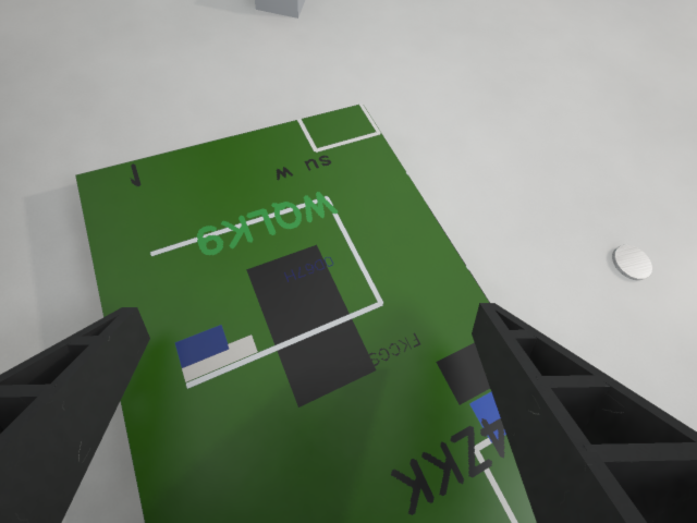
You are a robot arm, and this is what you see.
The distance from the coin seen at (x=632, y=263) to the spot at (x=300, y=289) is 15.6 centimetres.
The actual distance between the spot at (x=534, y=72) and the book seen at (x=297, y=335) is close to 22.4 centimetres.
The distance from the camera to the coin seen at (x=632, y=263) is 16.9 centimetres.
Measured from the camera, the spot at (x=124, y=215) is 14.2 centimetres away.
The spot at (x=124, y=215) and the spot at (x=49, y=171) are 5.3 centimetres apart.
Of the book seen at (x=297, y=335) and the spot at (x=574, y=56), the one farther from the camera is the spot at (x=574, y=56).
